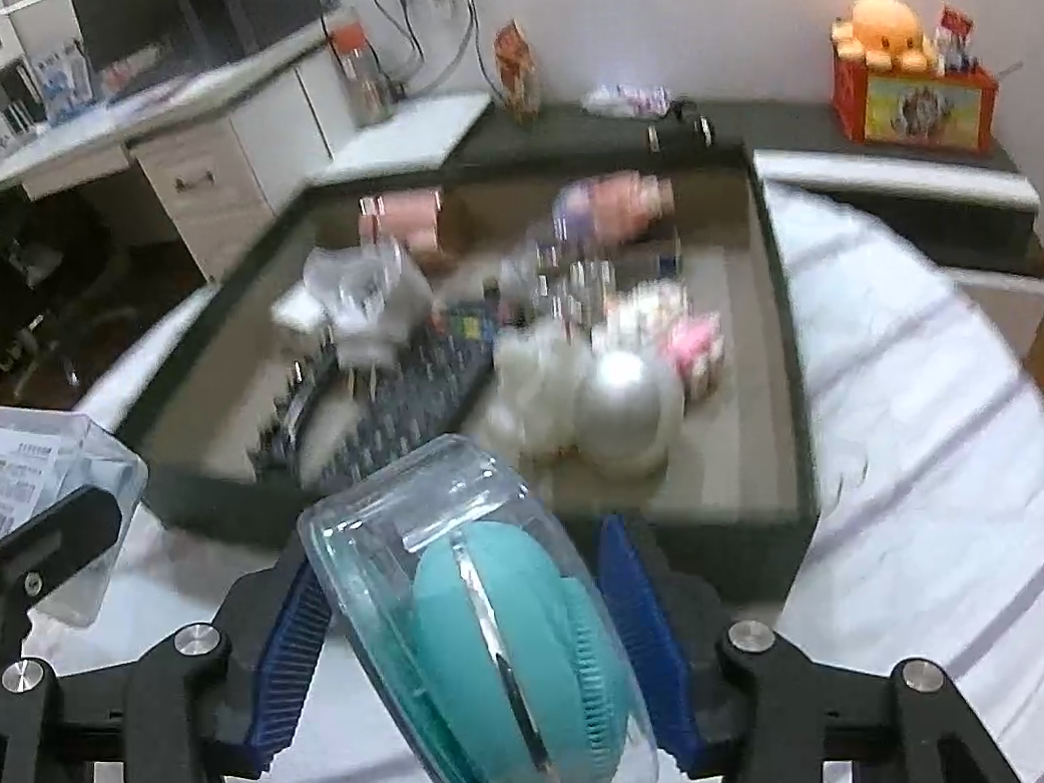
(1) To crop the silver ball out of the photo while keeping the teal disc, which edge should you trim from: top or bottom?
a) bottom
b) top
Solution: b
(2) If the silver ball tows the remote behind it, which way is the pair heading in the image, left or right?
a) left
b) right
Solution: b
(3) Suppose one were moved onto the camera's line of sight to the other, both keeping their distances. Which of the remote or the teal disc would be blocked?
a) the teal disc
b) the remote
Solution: b
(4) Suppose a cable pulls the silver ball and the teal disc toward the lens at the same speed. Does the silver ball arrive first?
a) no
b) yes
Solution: a
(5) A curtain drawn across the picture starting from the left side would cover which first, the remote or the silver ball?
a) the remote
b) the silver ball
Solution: a
